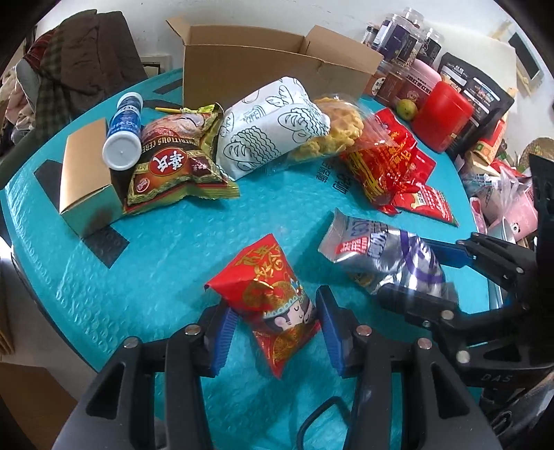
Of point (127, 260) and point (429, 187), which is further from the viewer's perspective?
point (429, 187)

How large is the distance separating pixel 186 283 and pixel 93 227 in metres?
0.083

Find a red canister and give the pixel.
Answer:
(443, 114)

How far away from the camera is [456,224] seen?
221 mm

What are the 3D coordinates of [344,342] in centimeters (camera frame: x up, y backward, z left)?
(-4.2, -7.1, -2.6)

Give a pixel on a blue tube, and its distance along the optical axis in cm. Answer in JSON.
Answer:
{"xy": [125, 132], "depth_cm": 9.7}

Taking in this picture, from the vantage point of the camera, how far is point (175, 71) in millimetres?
259

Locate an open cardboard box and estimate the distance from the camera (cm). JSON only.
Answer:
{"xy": [274, 66], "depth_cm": 16.7}

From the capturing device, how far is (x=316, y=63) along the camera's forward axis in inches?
6.76

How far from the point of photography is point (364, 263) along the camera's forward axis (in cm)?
11.7

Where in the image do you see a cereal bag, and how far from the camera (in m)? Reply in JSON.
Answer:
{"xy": [173, 166], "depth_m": 0.121}

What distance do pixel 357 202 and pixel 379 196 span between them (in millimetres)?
23

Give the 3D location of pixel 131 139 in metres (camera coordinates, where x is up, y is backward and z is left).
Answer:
(0.060, -0.101, 0.091)

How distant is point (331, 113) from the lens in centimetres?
15.5

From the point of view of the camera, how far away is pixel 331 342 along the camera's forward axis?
0.081 m

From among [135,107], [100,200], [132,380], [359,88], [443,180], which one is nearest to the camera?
[132,380]

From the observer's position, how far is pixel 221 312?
3.51 inches

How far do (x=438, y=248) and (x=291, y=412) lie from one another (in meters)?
0.155

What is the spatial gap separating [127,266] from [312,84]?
0.834ft

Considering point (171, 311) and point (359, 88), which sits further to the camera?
point (359, 88)

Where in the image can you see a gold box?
(83, 180)

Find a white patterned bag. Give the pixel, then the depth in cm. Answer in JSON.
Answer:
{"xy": [274, 125], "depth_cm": 13.2}

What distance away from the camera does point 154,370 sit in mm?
62
